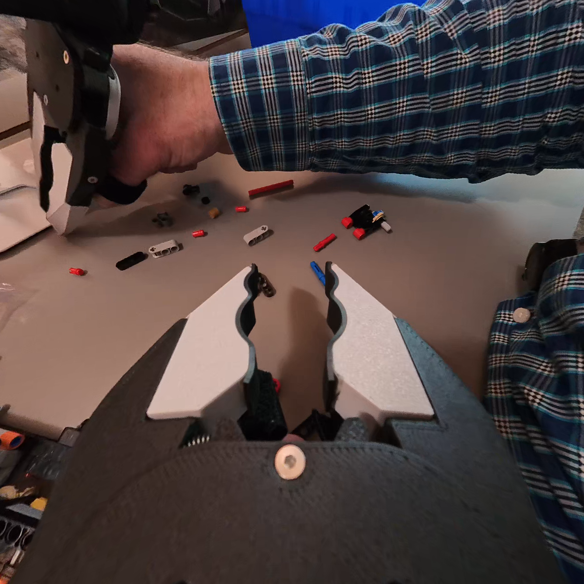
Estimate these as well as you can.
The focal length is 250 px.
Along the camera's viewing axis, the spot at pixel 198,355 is 3 inches out.
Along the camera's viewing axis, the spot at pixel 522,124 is 7 inches out.
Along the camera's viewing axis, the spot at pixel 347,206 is 9 inches out.
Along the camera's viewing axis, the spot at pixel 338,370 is 3 inches out.
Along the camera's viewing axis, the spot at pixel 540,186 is 10 inches out.
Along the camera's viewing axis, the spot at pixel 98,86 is 5 inches out.
